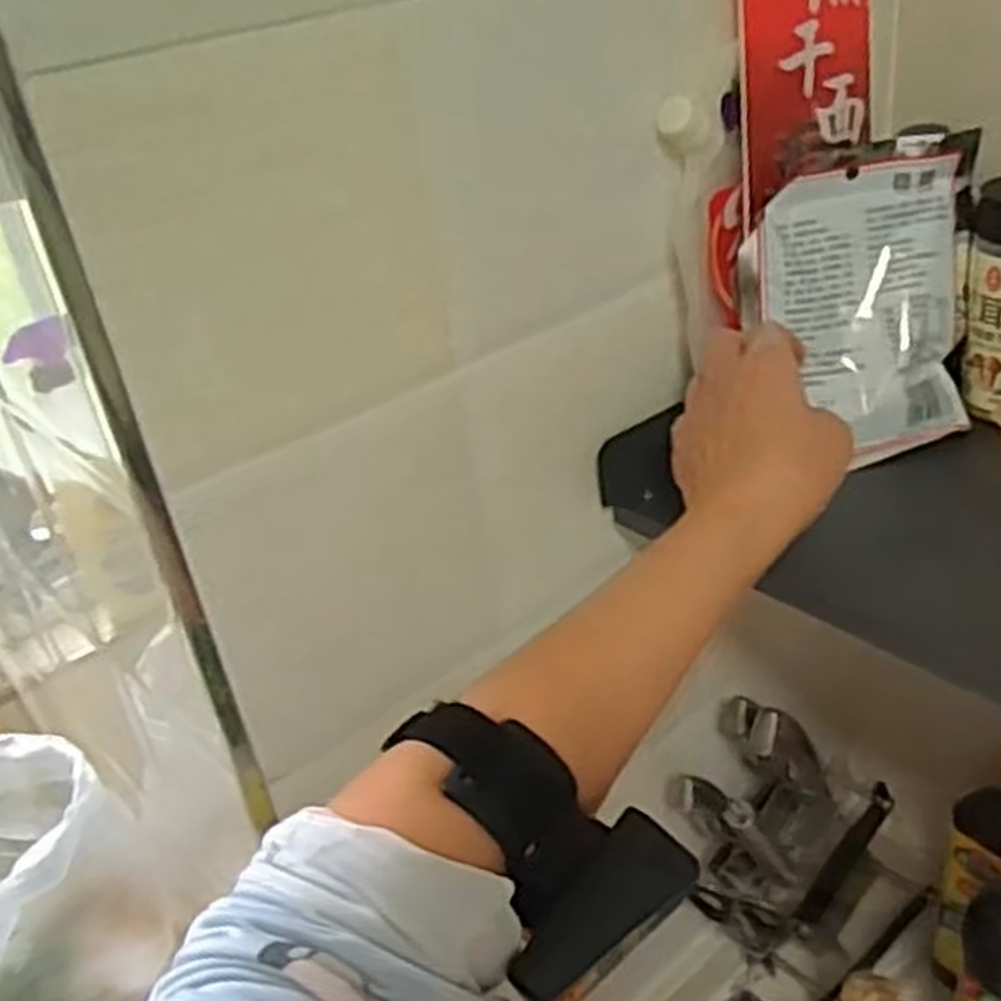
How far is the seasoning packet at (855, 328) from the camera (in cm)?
57.4
